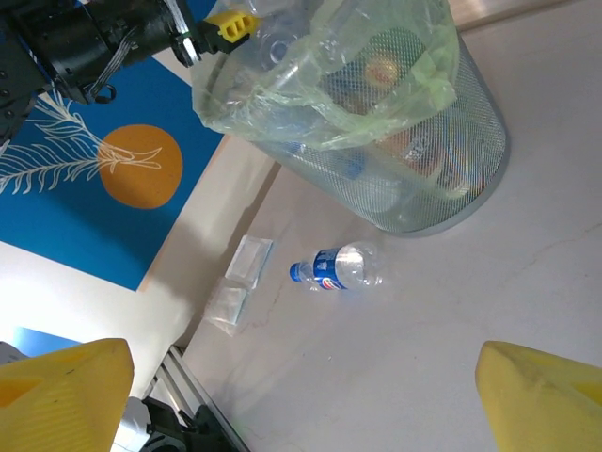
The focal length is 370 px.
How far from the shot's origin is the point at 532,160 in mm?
406

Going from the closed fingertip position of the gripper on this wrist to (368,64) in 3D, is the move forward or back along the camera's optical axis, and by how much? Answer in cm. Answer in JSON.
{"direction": "forward", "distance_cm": 19.1}

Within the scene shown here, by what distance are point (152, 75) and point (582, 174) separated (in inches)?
27.13

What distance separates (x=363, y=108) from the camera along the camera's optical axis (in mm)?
305

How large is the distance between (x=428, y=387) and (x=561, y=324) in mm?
136

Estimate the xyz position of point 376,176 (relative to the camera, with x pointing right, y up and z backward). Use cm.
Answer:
(7.9, 5.0, -37.5)

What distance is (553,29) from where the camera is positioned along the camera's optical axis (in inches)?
18.50

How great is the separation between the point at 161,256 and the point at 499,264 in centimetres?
61.7

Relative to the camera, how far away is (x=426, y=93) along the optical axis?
31.9 cm

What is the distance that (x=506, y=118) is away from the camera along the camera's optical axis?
457 mm

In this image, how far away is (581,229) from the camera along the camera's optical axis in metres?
0.341

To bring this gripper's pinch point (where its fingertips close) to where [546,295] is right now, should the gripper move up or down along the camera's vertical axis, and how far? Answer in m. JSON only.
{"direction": "down", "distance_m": 0.030}

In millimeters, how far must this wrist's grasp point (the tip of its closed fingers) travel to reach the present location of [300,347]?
453

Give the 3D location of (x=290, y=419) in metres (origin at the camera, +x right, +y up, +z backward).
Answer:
(-0.012, -0.252, -0.479)

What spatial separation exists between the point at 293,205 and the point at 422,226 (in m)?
0.314

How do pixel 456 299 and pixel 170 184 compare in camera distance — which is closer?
pixel 456 299

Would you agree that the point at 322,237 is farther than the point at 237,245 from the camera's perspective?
No

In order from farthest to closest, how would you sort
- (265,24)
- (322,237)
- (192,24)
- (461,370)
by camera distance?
(322,237) → (265,24) → (461,370) → (192,24)

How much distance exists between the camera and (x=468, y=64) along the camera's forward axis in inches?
13.06

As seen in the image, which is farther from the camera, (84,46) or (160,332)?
(160,332)

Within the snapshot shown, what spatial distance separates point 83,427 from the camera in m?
0.075

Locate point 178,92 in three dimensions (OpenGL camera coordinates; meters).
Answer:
(-0.238, 0.263, -0.726)

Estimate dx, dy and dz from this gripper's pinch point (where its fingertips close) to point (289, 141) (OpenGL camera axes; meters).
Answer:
(-0.010, 0.107, -0.230)

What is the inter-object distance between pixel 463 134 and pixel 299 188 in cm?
39.3

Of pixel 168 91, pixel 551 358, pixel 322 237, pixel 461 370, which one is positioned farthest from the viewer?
pixel 168 91

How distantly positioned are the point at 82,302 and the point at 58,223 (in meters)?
0.153

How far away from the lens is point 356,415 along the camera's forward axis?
41.6 cm
